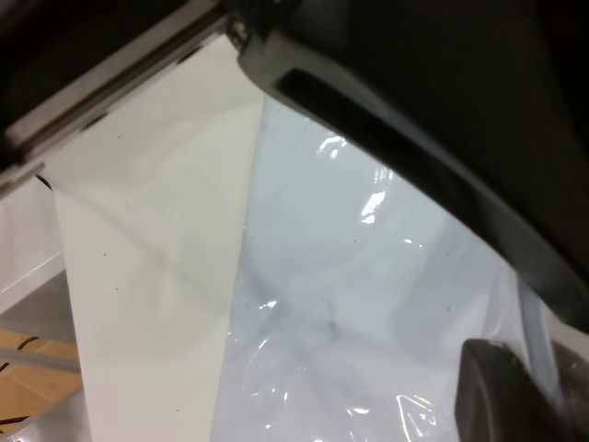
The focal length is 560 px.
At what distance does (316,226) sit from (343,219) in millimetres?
15

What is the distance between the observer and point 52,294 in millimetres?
1335

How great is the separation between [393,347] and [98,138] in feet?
0.847

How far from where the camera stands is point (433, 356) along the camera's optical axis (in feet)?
0.740

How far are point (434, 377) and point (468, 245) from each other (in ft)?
0.181

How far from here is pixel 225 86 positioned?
0.339 m

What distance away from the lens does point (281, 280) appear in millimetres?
274

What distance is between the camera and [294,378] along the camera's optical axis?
25.3 cm

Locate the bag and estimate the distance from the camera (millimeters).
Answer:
[368, 313], 246 millimeters

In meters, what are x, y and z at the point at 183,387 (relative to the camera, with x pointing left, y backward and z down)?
(0.053, -0.284, 0.082)

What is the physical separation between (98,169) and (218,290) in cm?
14.3

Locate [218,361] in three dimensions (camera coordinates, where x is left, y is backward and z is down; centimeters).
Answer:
(3.5, -27.8, 6.7)

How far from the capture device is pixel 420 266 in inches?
9.49

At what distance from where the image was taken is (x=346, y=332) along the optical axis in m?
0.248

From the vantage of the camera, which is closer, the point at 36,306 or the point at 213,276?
the point at 213,276

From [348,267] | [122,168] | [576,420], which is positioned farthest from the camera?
[122,168]

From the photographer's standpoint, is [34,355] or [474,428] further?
[34,355]

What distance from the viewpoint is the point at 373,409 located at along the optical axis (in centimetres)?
23.1
